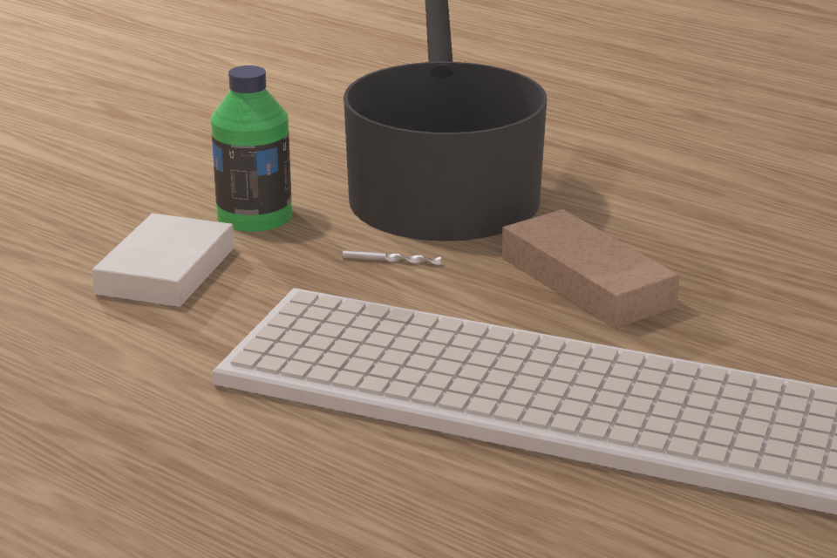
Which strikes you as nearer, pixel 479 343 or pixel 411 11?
pixel 479 343

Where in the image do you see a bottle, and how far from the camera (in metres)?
[251, 154], 1.259 metres

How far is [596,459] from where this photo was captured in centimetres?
98.4

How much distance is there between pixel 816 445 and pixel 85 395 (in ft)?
1.59

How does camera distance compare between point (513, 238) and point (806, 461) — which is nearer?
point (806, 461)

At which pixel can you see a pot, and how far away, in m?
[444, 166], 1.242 m

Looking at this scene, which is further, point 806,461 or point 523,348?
point 523,348

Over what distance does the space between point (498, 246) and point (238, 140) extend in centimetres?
22.6

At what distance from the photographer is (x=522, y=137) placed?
1259mm

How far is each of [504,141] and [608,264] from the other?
0.470 ft

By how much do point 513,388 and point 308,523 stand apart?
0.18 meters

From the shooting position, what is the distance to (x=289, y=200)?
1305mm

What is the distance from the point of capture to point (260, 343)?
1.09m

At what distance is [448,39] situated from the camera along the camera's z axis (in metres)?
1.42

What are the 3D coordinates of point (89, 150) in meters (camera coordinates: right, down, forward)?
(-0.305, -0.119, 1.444)

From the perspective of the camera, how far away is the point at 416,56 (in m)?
1.68

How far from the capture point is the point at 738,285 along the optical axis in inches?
47.46

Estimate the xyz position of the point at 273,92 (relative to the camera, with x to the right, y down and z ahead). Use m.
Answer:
(-0.147, -0.188, 1.578)

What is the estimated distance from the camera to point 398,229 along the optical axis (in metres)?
1.28
